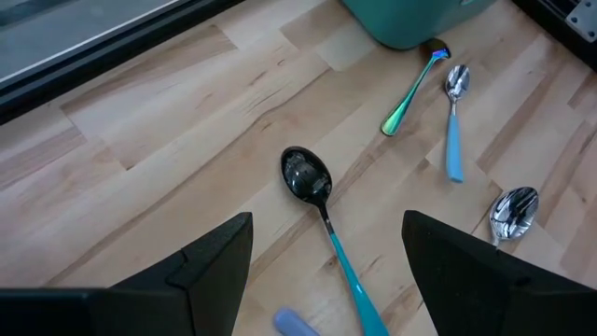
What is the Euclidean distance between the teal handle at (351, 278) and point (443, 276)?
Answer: 7.4 inches.
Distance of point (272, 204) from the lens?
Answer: 10.8 inches.
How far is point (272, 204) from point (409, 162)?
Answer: 6.0 inches.
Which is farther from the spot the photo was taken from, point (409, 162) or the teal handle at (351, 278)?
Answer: Point (409, 162).
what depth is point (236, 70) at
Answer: 12.4 inches.
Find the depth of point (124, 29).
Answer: 11.4 inches.
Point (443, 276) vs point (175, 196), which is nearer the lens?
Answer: Point (443, 276).
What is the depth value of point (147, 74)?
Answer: 11.6 inches.
